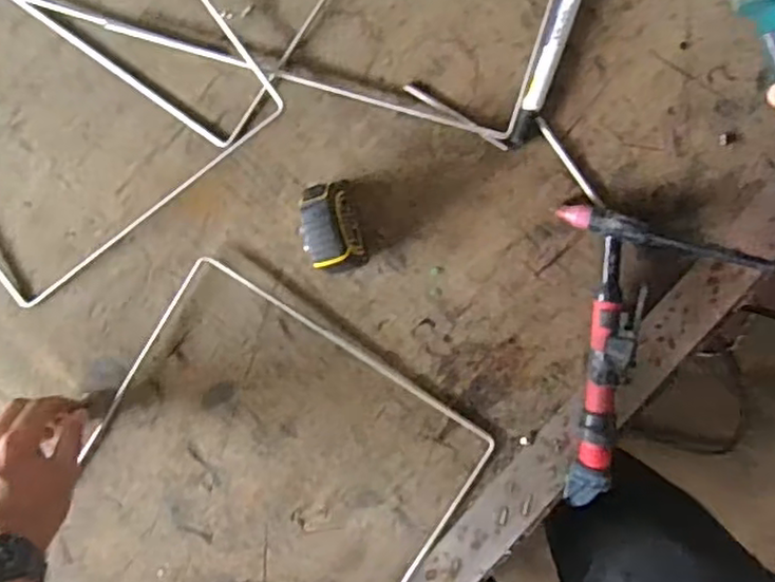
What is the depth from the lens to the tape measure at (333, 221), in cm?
55.6
